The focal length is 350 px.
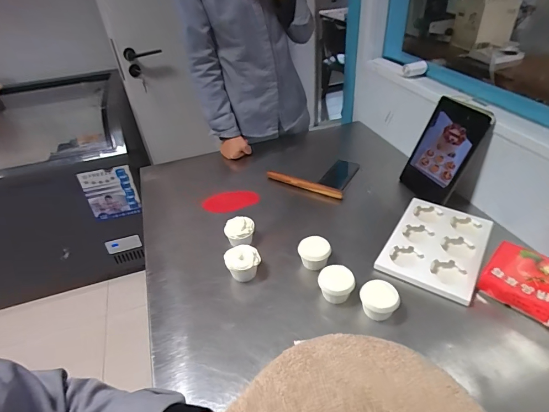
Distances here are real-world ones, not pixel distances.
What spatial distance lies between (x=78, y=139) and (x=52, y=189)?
48.1cm

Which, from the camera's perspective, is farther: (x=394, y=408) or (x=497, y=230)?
(x=497, y=230)

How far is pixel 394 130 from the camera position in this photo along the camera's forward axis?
114.0 cm

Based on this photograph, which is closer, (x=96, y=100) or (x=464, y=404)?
(x=464, y=404)

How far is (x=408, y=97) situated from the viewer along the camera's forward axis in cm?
103.8

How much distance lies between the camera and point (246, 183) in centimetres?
120.8

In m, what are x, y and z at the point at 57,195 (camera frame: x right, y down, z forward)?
(-0.920, -0.046, 1.467)

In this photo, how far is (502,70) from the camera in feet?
5.462

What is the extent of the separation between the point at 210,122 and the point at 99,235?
2.998 feet

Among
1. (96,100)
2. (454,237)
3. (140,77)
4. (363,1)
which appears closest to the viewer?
(454,237)

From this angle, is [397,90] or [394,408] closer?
[394,408]

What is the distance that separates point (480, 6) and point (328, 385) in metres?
1.963

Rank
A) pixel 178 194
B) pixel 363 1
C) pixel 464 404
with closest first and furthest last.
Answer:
pixel 464 404 < pixel 363 1 < pixel 178 194

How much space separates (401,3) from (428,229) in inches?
26.60

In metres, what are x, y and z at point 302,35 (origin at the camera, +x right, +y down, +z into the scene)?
(0.085, -0.522, 1.056)

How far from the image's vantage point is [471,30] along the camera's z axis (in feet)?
5.886

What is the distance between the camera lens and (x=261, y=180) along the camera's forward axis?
3.943 feet

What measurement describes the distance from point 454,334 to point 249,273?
1.315 feet

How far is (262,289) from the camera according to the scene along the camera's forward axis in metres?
0.702

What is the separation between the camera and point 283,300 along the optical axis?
0.683 metres

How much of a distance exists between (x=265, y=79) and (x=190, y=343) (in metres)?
0.789

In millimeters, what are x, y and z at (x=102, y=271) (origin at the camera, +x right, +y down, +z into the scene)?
(-870, 334, 1747)

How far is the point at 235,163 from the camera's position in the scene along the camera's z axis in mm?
1159
